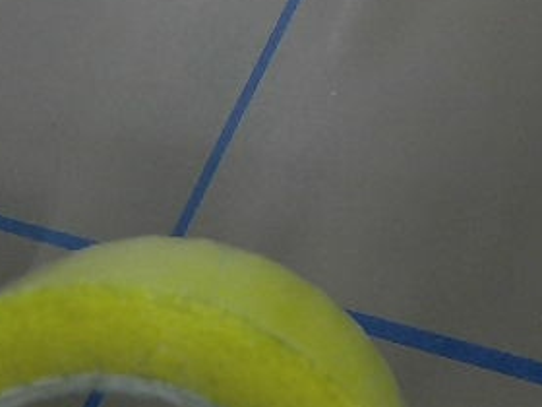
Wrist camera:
the spot at pixel 426,66 depth from viewpoint	532 millimeters
the spot at pixel 430,157 depth from viewpoint	498 millimeters
the spot at pixel 299,16 depth from viewpoint	609 millimeters
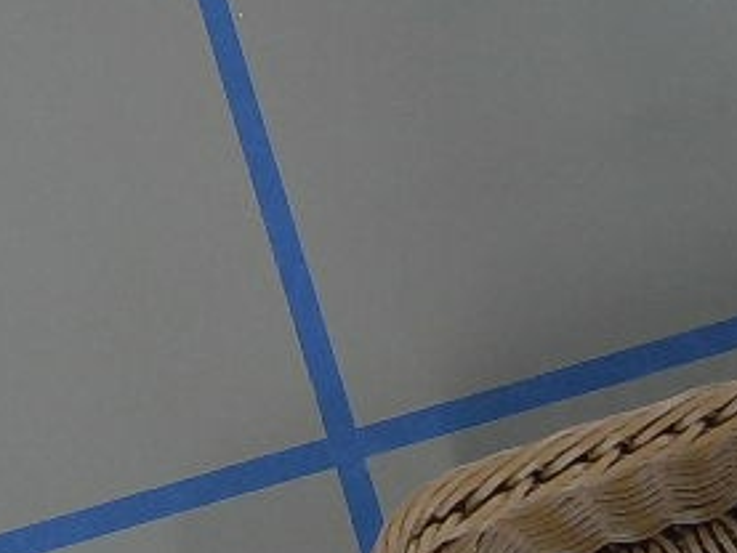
the spot at pixel 102,365 depth from viewpoint	417 millimeters
the spot at pixel 373,421 depth from viewpoint	412 millimeters
the spot at pixel 352,182 depth from viewpoint	430 millimeters
